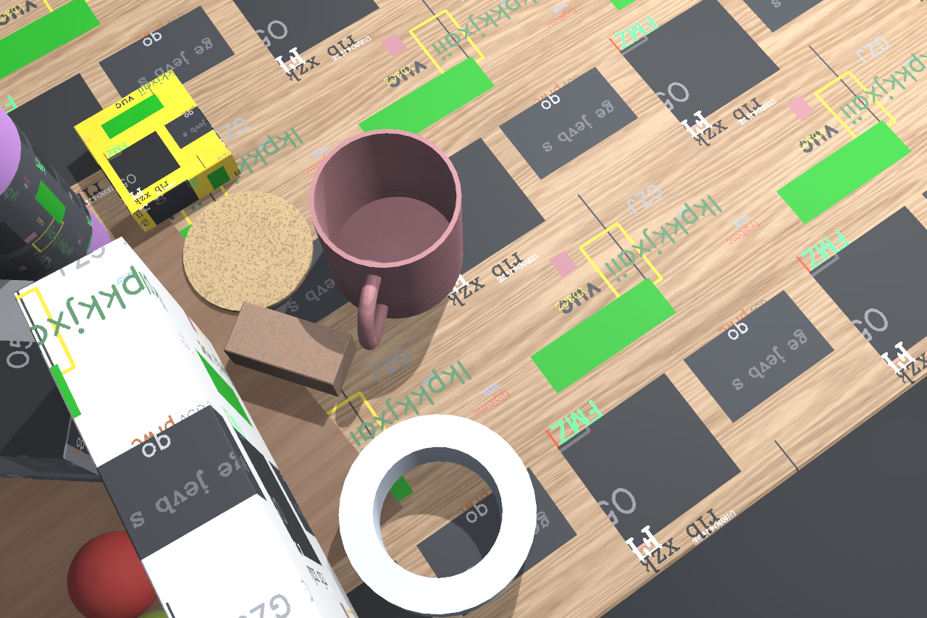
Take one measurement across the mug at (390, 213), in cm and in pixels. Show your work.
Real size ≈ 12.7 cm
Opposite edges: (360, 133), (427, 310)
Size in the image = √((427 − 360)² + (310 − 133)²) = 189 px
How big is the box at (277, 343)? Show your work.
Real size ≈ 7.8 cm
Opposite edges: (232, 329), (349, 367)
Size in the image = √((349 − 232)² + (367 − 329)²) = 123 px
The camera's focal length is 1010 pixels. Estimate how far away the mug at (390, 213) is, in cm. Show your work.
Depth = focal length × real size / size in the image = 1010 × 12.7 / 189 = 67.9 cm
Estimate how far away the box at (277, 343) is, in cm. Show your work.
Depth = focal length × real size / size in the image = 1010 × 7.8 / 123 = 64.0 cm
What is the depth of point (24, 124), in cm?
73.2
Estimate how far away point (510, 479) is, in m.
0.60
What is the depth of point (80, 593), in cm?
57.6
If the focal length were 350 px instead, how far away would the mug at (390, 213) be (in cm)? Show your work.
Depth = focal length × real size / size in the image = 350 × 12.7 / 189 = 23.5 cm
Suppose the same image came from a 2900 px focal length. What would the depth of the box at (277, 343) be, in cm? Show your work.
Depth = focal length × real size / size in the image = 2900 × 7.8 / 123 = 183.9 cm
